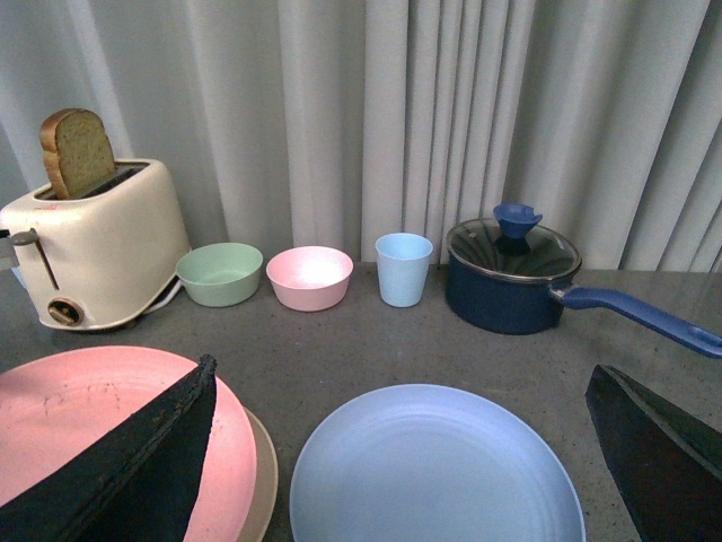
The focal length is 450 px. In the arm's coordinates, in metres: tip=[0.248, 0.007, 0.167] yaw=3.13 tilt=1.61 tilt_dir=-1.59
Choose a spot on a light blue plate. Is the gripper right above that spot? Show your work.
Light blue plate: at (414, 462)
Spot straight below the gripper: below the picture
Offset right in the picture ≈ 0.032 m
Offset up in the picture ≈ 0.198 m
Picture right, in the arm's axes = (cos(yaw), sin(yaw)) = (cos(3.13), sin(3.13)) = (-1.000, 0.012)
Picture up, in the arm's axes = (-sin(yaw), cos(yaw)) = (-0.012, -1.000)
Move = offset right × picture right + offset up × picture up = 0.032 × (-1.000, 0.012) + 0.198 × (-0.012, -1.000) = (-0.034, -0.198) m
Target = tip + move = (0.248, 0.007) + (-0.034, -0.198) = (0.214, -0.191) m
Length of the move = √((-0.034)² + (-0.198)²) = 0.201 m
Lined up (within 0.02 m)? 0.201 ≥ 0.02, so no
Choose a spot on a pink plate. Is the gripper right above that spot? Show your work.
Pink plate: at (63, 400)
Spot straight below the gripper: below the picture
Offset right in the picture ≈ -0.278 m
Offset up in the picture ≈ 0.220 m
Picture right, in the arm's axes = (cos(yaw), sin(yaw)) = (cos(3.13), sin(3.13)) = (-1.000, 0.012)
Picture up, in the arm's axes = (-sin(yaw), cos(yaw)) = (-0.012, -1.000)
Move = offset right × picture right + offset up × picture up = -0.278 × (-1.000, 0.012) + 0.220 × (-0.012, -1.000) = (0.275, -0.223) m
Target = tip + move = (0.248, 0.007) + (0.275, -0.223) = (0.523, -0.216) m
Length of the move = √(0.275² + (-0.223)²) = 0.354 m
Lined up (within 0.02 m)? 0.354 ≥ 0.02, so no
